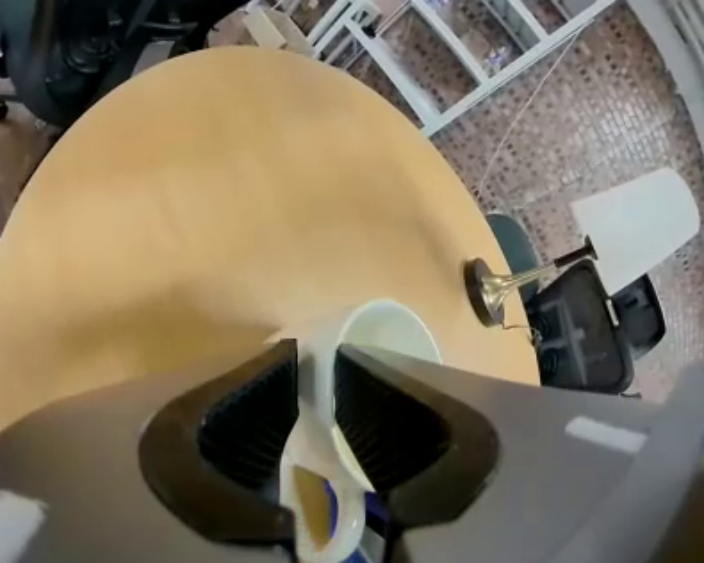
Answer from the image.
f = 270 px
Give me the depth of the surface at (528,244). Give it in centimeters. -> About 115.0cm.
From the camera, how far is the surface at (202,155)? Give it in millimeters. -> About 172mm.
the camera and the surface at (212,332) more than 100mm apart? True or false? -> True.
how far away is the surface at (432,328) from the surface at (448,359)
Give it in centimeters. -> About 4.8cm.
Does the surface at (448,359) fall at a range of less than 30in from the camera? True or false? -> True.
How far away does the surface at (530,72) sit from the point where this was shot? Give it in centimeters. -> About 142.7cm.
